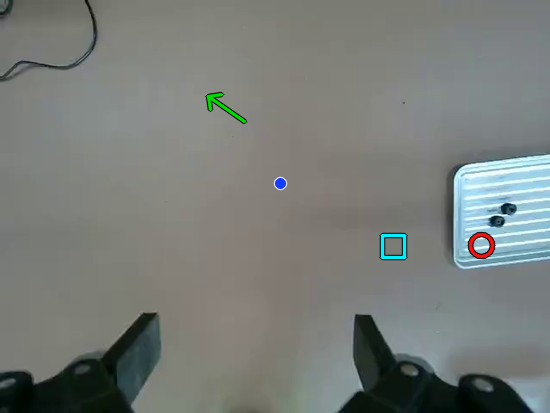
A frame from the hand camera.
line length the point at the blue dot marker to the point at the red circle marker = 0.40 metres
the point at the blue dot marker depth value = 0.60 metres
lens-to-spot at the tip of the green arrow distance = 0.56 metres
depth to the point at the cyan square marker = 0.63 metres
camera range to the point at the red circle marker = 0.63 metres
